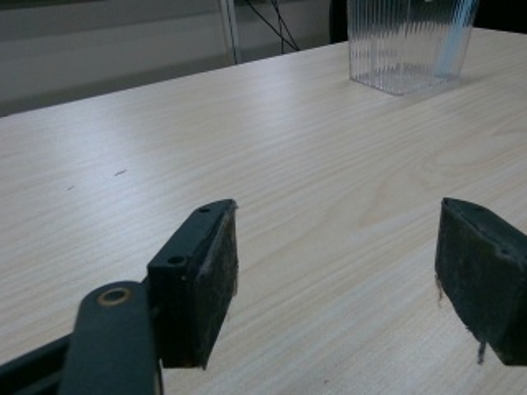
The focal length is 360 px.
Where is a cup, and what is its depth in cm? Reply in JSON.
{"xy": [409, 41], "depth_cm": 32.2}
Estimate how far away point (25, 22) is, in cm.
105.7
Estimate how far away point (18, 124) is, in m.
0.336
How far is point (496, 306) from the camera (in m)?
0.074
